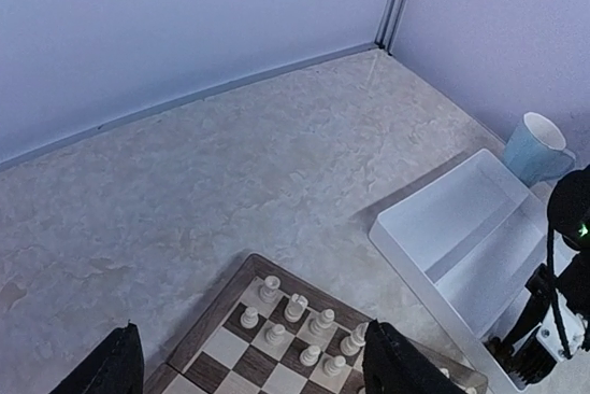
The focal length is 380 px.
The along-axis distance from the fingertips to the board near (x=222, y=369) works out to 120 millimeters.
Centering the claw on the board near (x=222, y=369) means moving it 21 millimeters left and 204 millimeters down.
